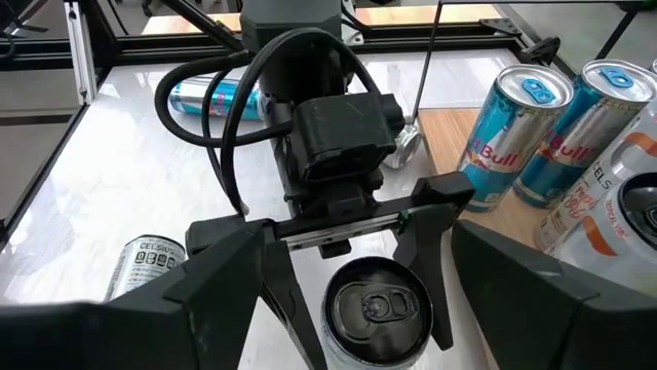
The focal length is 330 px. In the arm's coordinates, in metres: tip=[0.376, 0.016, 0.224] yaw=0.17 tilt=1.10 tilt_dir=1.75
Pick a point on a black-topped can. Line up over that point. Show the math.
Black-topped can: at (377, 318)
Where the gripper would land: (351, 318)
Gap right in the image ≈ 0.012 m
Gap up in the image ≈ 0.000 m
Image right, in the arm's axes = (cos(yaw), sin(yaw)) = (cos(0.17), sin(0.17)) = (0.986, 0.169)
Image up, in the arm's axes = (-sin(yaw), cos(yaw)) = (-0.169, 0.986)
Move = gap right · image right + gap up · image up = 0.012 · (0.986, 0.169) + 0.000 · (-0.169, 0.986) = (0.012, 0.002) m
New position = tip + move = (0.376, 0.016) + (0.012, 0.002) = (0.388, 0.018) m
Length of the move = √(0.012² + 0.002²) = 0.012 m
Lined up already (within 0.02 m)? 0.012 < 0.02, so yes
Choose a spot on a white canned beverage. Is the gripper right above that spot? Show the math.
White canned beverage: at (151, 255)
Where the gripper would land: (351, 318)
Gap right in the image ≈ -0.169 m
Gap up in the image ≈ 0.091 m
Image right, in the arm's axes = (cos(yaw), sin(yaw)) = (cos(0.17), sin(0.17)) = (0.986, 0.169)
Image up, in the arm's axes = (-sin(yaw), cos(yaw)) = (-0.169, 0.986)
Move = gap right · image right + gap up · image up = -0.169 · (0.986, 0.169) + 0.091 · (-0.169, 0.986) = (-0.182, 0.061) m
New position = tip + move = (0.376, 0.016) + (-0.182, 0.061) = (0.194, 0.077) m
Length of the move = √((-0.182)² + 0.061²) = 0.192 m
Lined up (within 0.02 m)? 0.192 ≥ 0.02, so no
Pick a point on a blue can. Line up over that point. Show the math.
Blue can: at (188, 93)
Where the gripper would land: (351, 318)
Gap right in the image ≈ -0.206 m
Gap up in the image ≈ 0.342 m
Image right, in the arm's axes = (cos(yaw), sin(yaw)) = (cos(0.17), sin(0.17)) = (0.986, 0.169)
Image up, in the arm's axes = (-sin(yaw), cos(yaw)) = (-0.169, 0.986)
Move = gap right · image right + gap up · image up = -0.206 · (0.986, 0.169) + 0.342 · (-0.169, 0.986) = (-0.261, 0.302) m
New position = tip + move = (0.376, 0.016) + (-0.261, 0.302) = (0.115, 0.318) m
Length of the move = √((-0.261)² + 0.302²) = 0.399 m
Lined up already (within 0.02 m)? 0.399 ≥ 0.02, so no
